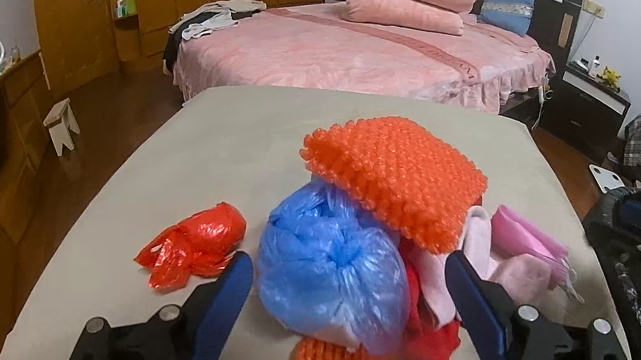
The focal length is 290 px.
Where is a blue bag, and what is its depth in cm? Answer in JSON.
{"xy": [330, 266], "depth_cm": 12.9}
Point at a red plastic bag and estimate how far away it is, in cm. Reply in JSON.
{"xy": [199, 245], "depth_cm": 18.3}
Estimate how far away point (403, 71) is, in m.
0.739
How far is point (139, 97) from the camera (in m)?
1.731
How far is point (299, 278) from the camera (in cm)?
12.6
